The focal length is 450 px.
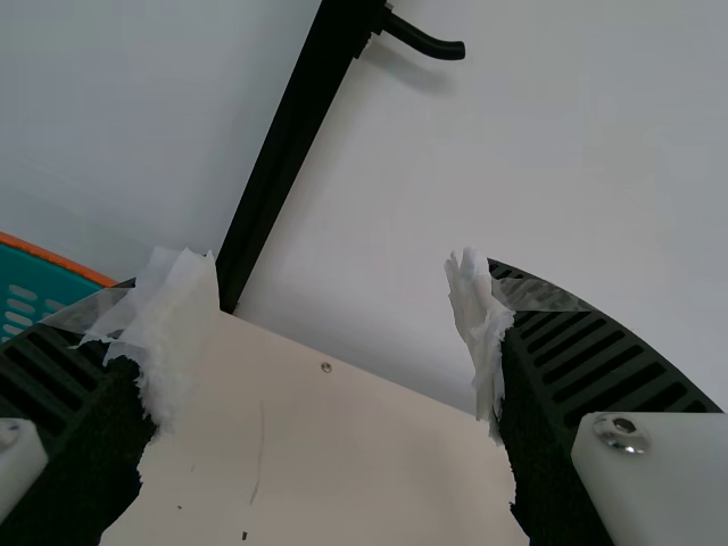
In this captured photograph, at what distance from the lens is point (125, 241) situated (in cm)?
55.0

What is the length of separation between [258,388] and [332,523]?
0.155 meters

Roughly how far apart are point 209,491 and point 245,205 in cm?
27.1

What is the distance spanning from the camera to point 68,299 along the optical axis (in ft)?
1.450

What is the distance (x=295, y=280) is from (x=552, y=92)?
35.6cm

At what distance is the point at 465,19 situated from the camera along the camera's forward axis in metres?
0.393

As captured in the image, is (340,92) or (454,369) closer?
(340,92)

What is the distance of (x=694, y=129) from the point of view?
432 mm

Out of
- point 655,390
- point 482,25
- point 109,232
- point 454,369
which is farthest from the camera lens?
point 454,369

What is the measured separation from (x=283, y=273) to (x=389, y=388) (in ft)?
0.657

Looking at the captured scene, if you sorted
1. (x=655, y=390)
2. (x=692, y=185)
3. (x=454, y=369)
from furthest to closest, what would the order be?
(x=454, y=369)
(x=692, y=185)
(x=655, y=390)

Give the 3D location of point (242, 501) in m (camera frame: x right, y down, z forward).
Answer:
(-0.108, 0.210, 0.393)

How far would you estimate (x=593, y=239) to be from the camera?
19.97 inches

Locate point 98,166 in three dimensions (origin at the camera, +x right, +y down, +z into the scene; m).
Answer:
(-0.298, -0.111, 0.494)

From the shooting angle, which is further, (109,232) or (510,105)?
(109,232)

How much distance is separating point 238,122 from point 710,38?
1.462ft

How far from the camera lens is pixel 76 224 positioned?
21.16 inches

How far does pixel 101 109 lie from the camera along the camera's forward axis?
45.8 centimetres

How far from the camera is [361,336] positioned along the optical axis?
61.2 centimetres

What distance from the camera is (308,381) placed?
520 mm

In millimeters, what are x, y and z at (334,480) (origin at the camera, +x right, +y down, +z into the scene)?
(-30, 218, 447)

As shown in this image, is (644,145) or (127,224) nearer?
(644,145)

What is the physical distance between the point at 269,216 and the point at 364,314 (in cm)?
19.7
